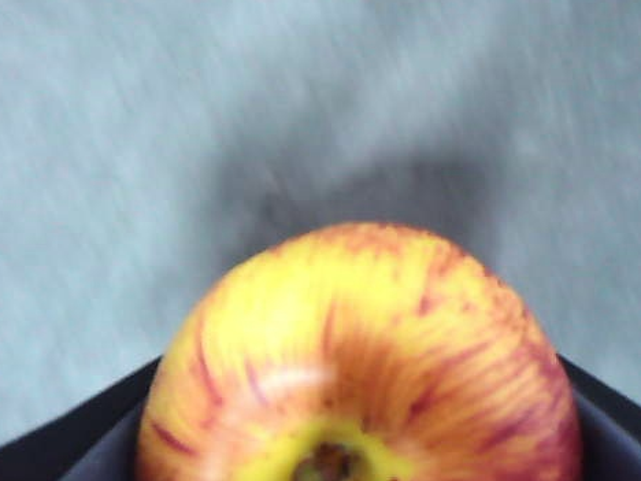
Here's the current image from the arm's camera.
Operator: Can you see whether the apple at (359,402) or the point at (114,81) is farther from the camera?
Robot: point at (114,81)
Operator: Tell me if the point at (497,215) is nearer to the camera than 70 millimetres. Answer yes or no.
Robot: No.
Operator: Is the point at (404,457) out past 200 millimetres from the camera? Answer yes or no.
Robot: No.
Operator: Estimate the true distance between the point at (559,181) and the apple at (359,402). Use millimeters. Digits only.
Robot: 87
Operator: Tell me the distance between the point at (114,81) and the point at (626,173). Use millimeters. Digits only.
Robot: 121
Operator: how far away is the point at (559,181) from the camera in this shot
Use millimeters. Digits only.
Robot: 143
Operator: Depth to the point at (4,69), please. Use millimeters. Digits only.
Robot: 146
Operator: Please tell me the depth of the point at (626,173) as seen from the camera. Use millimeters. Digits only.
Robot: 142
